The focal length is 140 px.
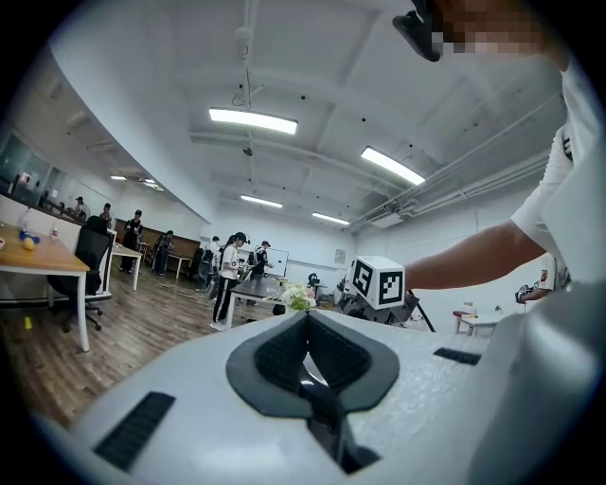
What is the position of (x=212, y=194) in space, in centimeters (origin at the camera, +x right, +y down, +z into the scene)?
(-316.2, -158.9, 433.6)

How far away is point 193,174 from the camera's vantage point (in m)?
3.020

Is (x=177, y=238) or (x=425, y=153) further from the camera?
(x=177, y=238)

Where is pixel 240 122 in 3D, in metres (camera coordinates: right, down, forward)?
(-0.853, -1.596, 1.517)

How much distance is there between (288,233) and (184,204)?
3526 millimetres

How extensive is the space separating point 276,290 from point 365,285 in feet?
7.253

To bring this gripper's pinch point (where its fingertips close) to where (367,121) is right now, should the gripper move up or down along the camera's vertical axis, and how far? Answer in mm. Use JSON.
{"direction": "up", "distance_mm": 2153}

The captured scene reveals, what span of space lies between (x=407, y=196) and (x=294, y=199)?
131.20 inches

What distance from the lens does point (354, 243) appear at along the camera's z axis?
5961 millimetres

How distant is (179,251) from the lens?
4414 millimetres

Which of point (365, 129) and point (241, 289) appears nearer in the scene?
point (241, 289)

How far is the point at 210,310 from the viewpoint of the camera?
2.430m

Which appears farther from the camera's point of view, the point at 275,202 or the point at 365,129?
the point at 275,202

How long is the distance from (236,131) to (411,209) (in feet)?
14.199

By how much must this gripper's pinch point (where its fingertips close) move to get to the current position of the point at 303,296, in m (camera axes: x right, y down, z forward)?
(-0.011, 0.184, 0.478)

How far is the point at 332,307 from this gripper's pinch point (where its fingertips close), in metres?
5.168

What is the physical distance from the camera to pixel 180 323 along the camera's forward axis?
1545mm

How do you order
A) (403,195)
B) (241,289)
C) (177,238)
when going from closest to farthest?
(241,289) < (403,195) < (177,238)

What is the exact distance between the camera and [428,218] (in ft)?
9.624

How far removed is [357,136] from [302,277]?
4618mm

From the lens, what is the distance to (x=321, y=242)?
5.628 metres

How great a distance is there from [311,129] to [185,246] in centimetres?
564.4

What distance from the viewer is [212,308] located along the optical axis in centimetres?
255.8

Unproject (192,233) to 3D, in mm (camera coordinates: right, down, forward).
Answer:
(-4182, -265, 4583)

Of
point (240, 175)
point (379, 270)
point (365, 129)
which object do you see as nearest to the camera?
point (379, 270)

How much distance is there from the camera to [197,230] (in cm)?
463.8

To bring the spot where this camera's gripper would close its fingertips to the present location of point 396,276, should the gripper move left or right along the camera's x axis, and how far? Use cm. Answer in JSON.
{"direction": "right", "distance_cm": 14.3}
